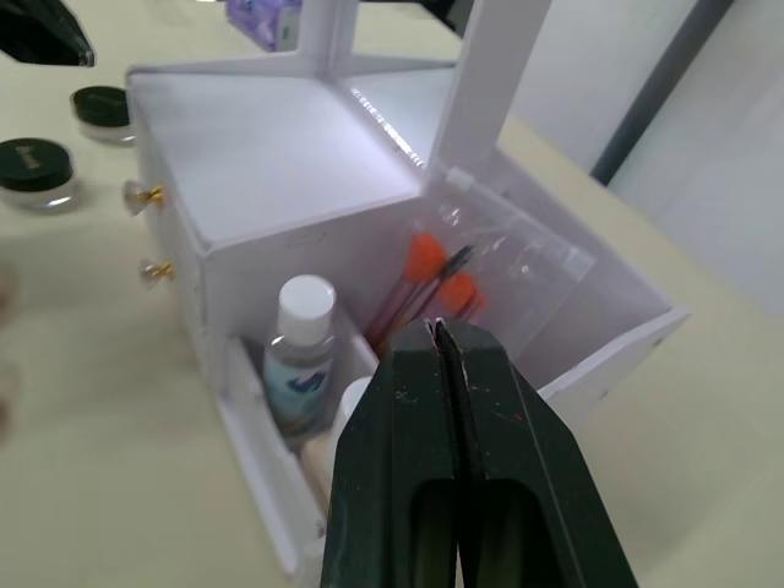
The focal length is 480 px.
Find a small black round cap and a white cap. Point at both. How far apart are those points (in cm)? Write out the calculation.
Small black round cap: at (33, 164), depth ~ 34.1 cm
White cap: at (309, 297), depth ~ 19.7 cm
Difference across the image ~ 24.4 cm
Depth difference = 34.1 - 19.7 = 14.4 cm
Distance = sqrt(difference across the image**2 + depth difference**2) = sqrt(24.4**2 + 14.4**2) = 28.3 cm
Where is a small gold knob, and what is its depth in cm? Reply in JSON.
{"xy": [137, 196], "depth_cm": 25.9}
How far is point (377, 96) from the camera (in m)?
0.32
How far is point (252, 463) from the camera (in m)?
0.25
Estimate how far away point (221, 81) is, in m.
0.30
